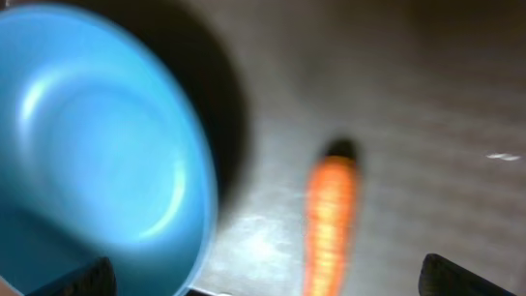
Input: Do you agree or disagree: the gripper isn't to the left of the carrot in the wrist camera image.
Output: disagree
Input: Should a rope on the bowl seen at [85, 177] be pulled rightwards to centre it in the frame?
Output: yes
